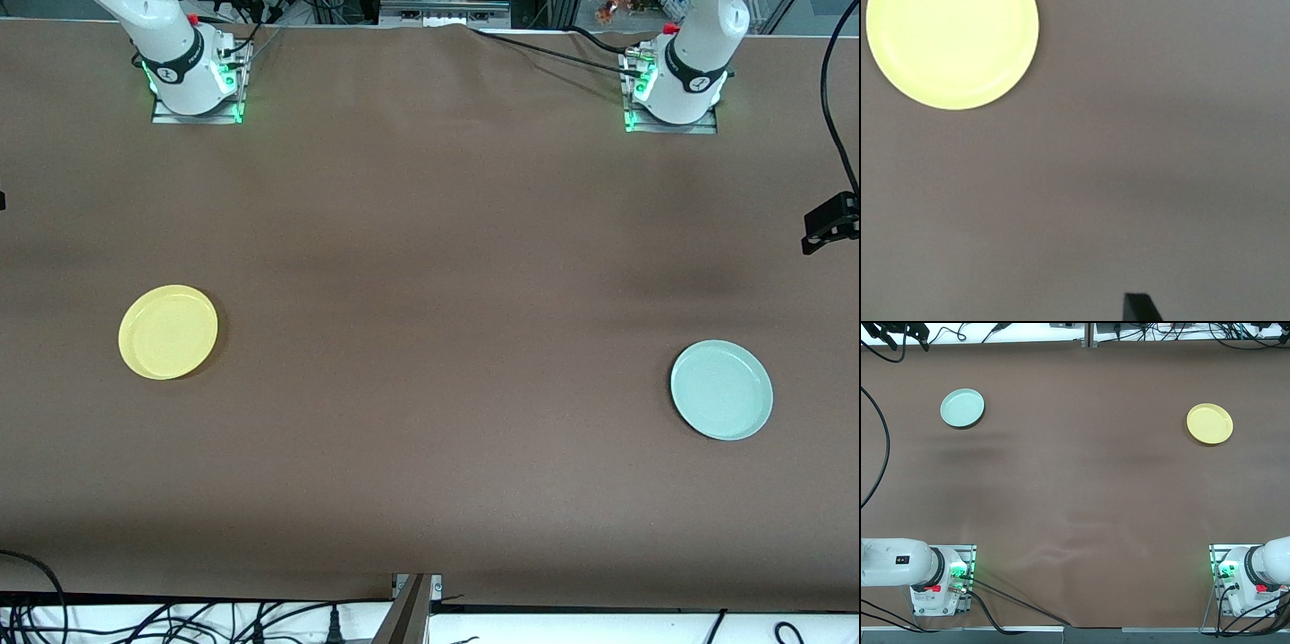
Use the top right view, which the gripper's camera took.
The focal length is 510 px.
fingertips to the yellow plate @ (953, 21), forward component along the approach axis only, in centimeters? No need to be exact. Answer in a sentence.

Looking down the gripper's axis, the fingertips are behind the yellow plate @ (953, 21) by 41 cm.

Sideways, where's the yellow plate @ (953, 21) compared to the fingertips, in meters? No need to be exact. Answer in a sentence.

Seen from the wrist camera, the yellow plate @ (953, 21) is offset from the fingertips by 0.05 m left.

